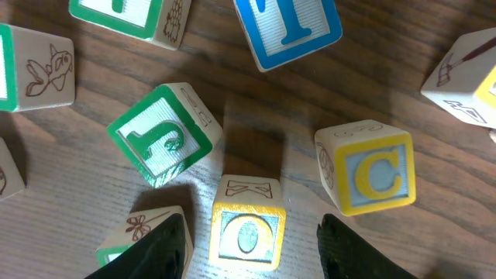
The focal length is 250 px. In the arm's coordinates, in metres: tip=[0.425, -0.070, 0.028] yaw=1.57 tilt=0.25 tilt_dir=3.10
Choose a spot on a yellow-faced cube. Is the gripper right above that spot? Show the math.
Yellow-faced cube: at (249, 211)
Spot straight below the gripper: (247, 224)
Gap right in the image ~ 0.001 m
Gap up in the image ~ 0.006 m
Image right, in the arm's axes = (cos(yaw), sin(yaw)) = (cos(1.57), sin(1.57)) = (0.001, 1.000)
Image up, in the arm's axes = (-sin(yaw), cos(yaw)) = (-1.000, 0.001)
Move = gap right * image right + gap up * image up = 0.001 * (0.001, 1.000) + 0.006 * (-1.000, 0.001) = (-0.006, 0.001) m
Goal = tip + move = (0.425, -0.070) + (-0.006, 0.001) = (0.419, -0.069) m
Distance to move = sqrt((-0.006)**2 + 0.001**2) = 0.006 m
Lined up (within 0.02 m)? 0.006 < 0.02, so yes
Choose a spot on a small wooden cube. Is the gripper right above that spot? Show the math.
Small wooden cube: at (36, 53)
Spot straight below the gripper: (247, 224)
Gap right in the image ~ -0.081 m
Gap up in the image ~ 0.065 m
Image right, in the arm's axes = (cos(yaw), sin(yaw)) = (cos(1.57), sin(1.57)) = (0.001, 1.000)
Image up, in the arm's axes = (-sin(yaw), cos(yaw)) = (-1.000, 0.001)
Move = gap right * image right + gap up * image up = -0.081 * (0.001, 1.000) + 0.065 * (-1.000, 0.001) = (-0.065, -0.081) m
Goal = tip + move = (0.425, -0.070) + (-0.065, -0.081) = (0.360, -0.151) m
Distance to move = sqrt((-0.065)**2 + (-0.081)**2) = 0.104 m
Lined up (within 0.02 m)? 0.104 >= 0.02, so no
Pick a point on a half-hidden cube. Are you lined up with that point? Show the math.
Half-hidden cube: at (149, 19)
Spot straight below the gripper: (247, 224)
Gap right in the image ~ -0.034 m
Gap up in the image ~ 0.075 m
Image right, in the arm's axes = (cos(yaw), sin(yaw)) = (cos(1.57), sin(1.57)) = (0.001, 1.000)
Image up, in the arm's axes = (-sin(yaw), cos(yaw)) = (-1.000, 0.001)
Move = gap right * image right + gap up * image up = -0.034 * (0.001, 1.000) + 0.075 * (-1.000, 0.001) = (-0.075, -0.034) m
Goal = tip + move = (0.425, -0.070) + (-0.075, -0.034) = (0.350, -0.104) m
Distance to move = sqrt((-0.075)**2 + (-0.034)**2) = 0.082 m
Lined up (within 0.02 m)? 0.082 >= 0.02, so no
